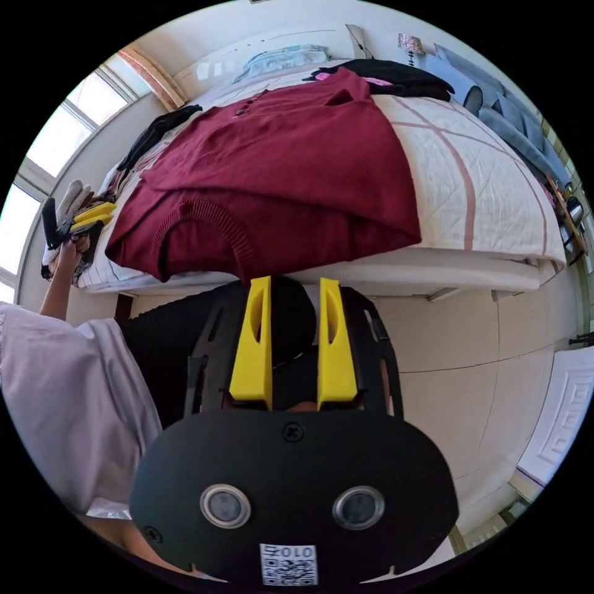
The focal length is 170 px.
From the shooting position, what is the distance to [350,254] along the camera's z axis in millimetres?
144

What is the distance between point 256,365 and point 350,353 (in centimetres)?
4.1

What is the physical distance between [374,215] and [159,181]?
1.047ft

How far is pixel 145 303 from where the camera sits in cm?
92.1

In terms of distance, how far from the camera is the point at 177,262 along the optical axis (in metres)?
0.206

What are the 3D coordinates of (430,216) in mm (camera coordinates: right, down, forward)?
(119, -74, 114)

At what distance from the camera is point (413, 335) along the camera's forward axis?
541 mm

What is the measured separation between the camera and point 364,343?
0.076 meters

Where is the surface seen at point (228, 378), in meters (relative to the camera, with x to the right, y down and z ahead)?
(-0.028, 0.032, 0.063)

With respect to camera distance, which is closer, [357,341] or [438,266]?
[357,341]

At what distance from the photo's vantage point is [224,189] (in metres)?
0.149

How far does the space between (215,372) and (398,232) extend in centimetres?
15.1

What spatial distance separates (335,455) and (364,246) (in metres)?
0.140

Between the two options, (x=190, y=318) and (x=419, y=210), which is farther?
(x=190, y=318)

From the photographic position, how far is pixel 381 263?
0.181 metres

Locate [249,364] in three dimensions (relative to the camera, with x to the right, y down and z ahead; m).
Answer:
(-0.020, 0.026, 0.068)

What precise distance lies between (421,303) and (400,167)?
597 mm

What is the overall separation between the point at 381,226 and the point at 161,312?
0.304m

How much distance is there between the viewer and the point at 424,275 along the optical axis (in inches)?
7.04

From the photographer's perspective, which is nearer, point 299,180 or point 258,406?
point 258,406

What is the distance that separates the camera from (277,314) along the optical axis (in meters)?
0.200

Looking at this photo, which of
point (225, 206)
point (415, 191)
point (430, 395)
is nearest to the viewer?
point (415, 191)

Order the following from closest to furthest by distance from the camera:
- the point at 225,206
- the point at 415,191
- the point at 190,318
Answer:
1. the point at 415,191
2. the point at 225,206
3. the point at 190,318
